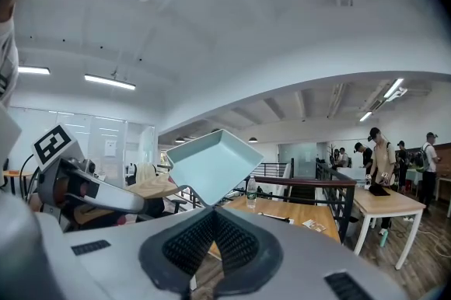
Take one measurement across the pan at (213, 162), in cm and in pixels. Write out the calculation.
Physical size: about 15.7 cm
Edges: (192, 140), (234, 187)
Apparent size = sqrt((234 - 192)^2 + (187 - 140)^2) = 63 px
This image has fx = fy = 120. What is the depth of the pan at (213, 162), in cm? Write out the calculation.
Distance = focal length * physical size / apparent size = 120 * 15.7 / 63 = 29.9 cm
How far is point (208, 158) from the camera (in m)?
0.308
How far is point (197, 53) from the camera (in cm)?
233.3
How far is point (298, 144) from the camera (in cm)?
607.1
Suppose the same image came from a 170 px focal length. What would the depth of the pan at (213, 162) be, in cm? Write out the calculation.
Distance = focal length * physical size / apparent size = 170 * 15.7 / 63 = 42.4 cm
